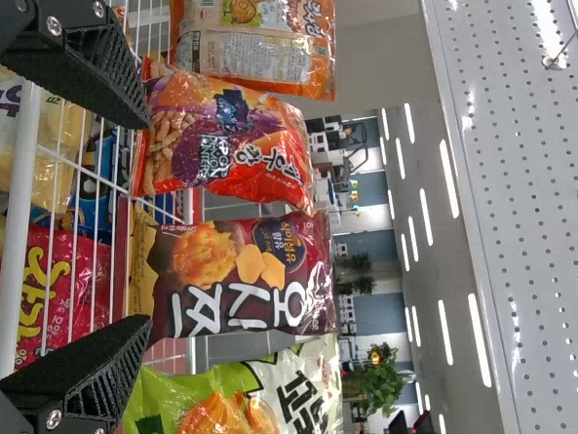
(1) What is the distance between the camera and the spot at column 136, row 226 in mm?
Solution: 380
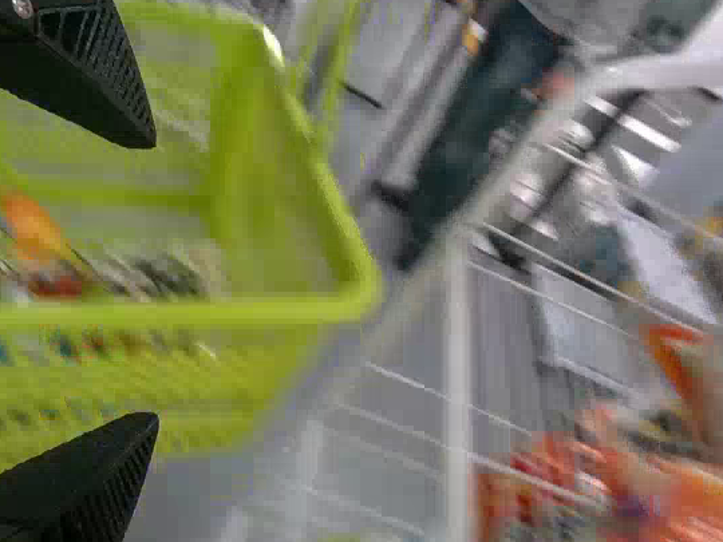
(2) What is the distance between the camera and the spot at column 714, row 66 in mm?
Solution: 304
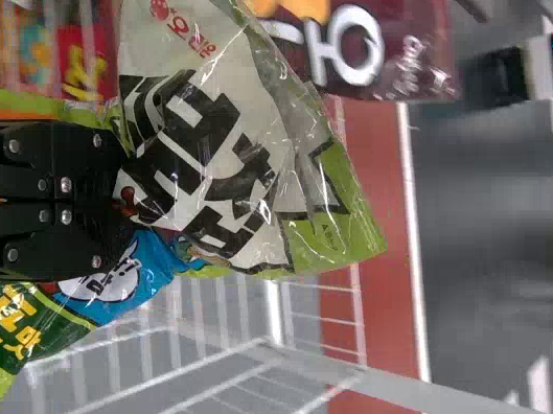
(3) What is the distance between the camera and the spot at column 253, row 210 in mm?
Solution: 163
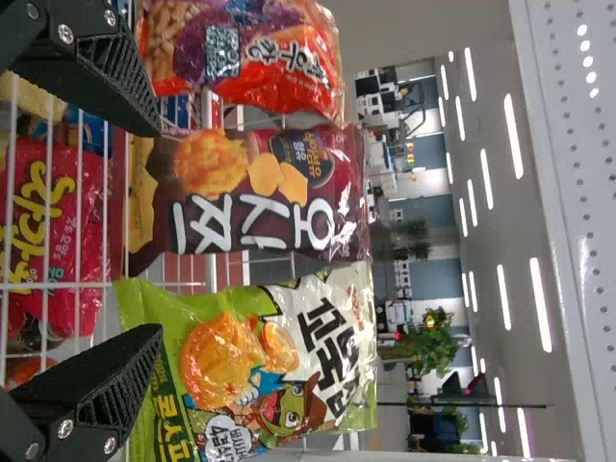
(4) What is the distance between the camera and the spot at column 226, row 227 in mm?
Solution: 329
